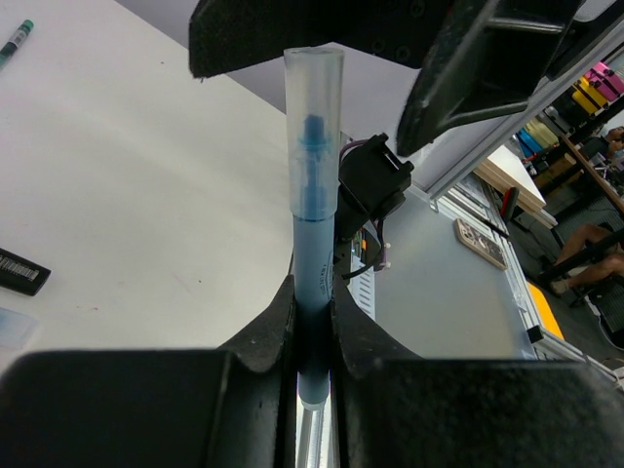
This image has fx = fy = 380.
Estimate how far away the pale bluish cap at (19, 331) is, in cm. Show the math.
Physical size ≈ 2.5 cm
Opposite edges: (19, 313), (19, 349)
Size in pixels = 349 - 313 = 36 px
Distance = focal length · physical size / size in pixels = 380 · 2.5 / 36 = 26.4 cm
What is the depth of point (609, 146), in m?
3.479
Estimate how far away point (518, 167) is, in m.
1.212
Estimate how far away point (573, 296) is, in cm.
383.6
